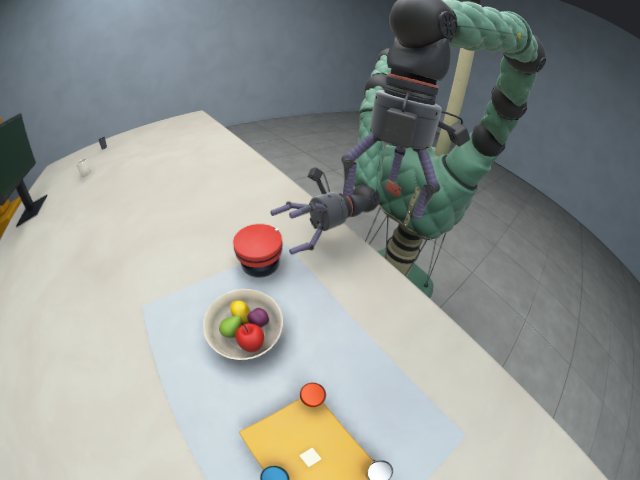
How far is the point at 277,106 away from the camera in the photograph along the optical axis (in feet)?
13.541

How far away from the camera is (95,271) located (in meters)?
0.492

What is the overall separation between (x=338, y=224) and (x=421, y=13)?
1.497ft

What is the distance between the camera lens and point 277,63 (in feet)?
11.650

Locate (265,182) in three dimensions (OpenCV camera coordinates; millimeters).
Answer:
(-199, -210, 872)

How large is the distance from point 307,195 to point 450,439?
78.3 centimetres

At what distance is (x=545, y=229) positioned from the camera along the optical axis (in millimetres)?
2342

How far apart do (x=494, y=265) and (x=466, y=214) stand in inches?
29.09

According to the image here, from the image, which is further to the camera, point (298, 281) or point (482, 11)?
point (298, 281)

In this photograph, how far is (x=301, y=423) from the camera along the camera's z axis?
301mm

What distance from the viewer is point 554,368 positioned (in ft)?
3.341

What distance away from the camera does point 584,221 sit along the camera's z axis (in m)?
2.671

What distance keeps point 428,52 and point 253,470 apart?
0.594 metres

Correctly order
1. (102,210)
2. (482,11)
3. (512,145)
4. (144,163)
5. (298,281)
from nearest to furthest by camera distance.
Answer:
1. (482,11)
2. (298,281)
3. (102,210)
4. (144,163)
5. (512,145)

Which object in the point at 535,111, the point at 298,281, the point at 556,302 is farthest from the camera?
the point at 535,111

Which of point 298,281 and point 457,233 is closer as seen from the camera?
point 298,281

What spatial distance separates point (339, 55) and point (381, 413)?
18.109ft

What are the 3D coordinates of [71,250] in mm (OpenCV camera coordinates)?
(-830, 35, 528)

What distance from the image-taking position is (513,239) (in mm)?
2080

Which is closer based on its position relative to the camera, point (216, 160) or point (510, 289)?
point (216, 160)

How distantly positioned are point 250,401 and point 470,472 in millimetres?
425

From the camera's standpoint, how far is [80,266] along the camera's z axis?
49.2cm

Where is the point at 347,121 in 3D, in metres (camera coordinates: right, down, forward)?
(0.538, -2.317, 4.442)
